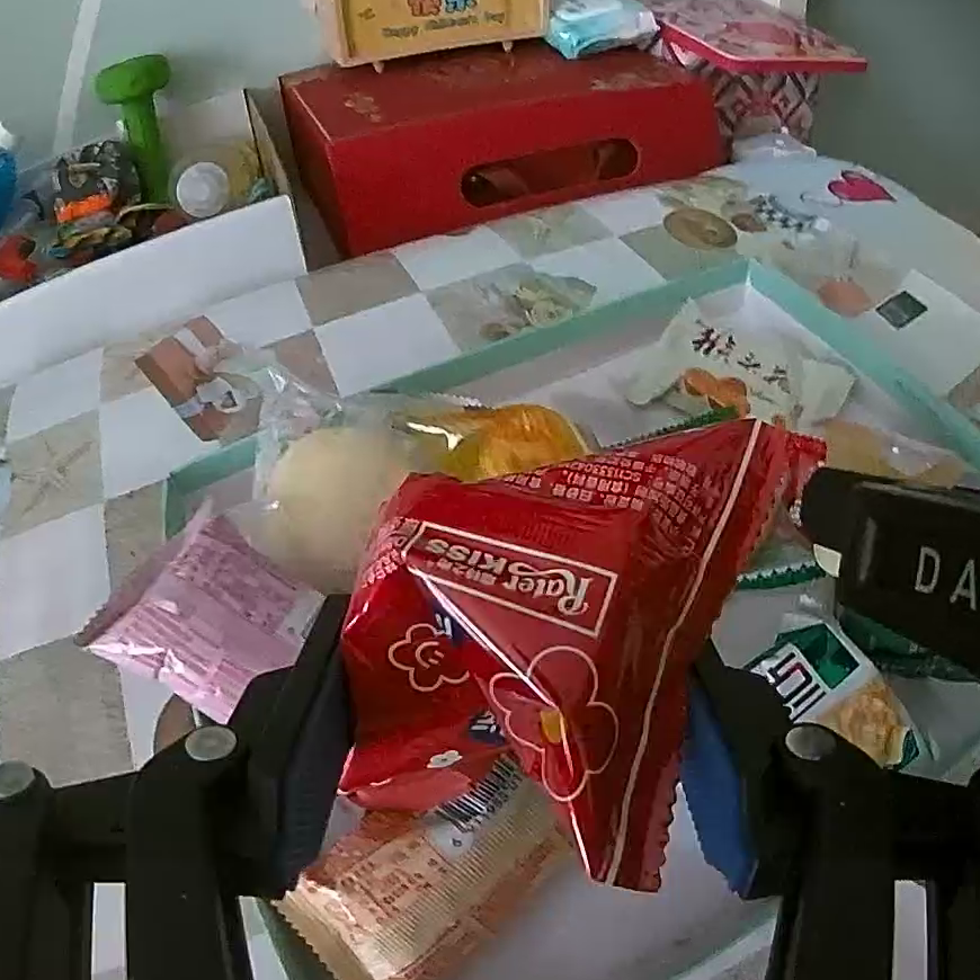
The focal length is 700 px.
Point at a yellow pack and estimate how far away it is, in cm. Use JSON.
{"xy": [505, 437], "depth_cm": 22.6}
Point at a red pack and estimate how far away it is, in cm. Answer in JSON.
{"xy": [562, 641], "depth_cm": 8.5}
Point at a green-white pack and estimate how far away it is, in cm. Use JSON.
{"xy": [843, 687], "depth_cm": 17.2}
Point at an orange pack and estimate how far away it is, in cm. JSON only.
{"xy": [416, 912], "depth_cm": 13.2}
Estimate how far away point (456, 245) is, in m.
0.403
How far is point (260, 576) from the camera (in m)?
0.189
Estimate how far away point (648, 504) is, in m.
0.096
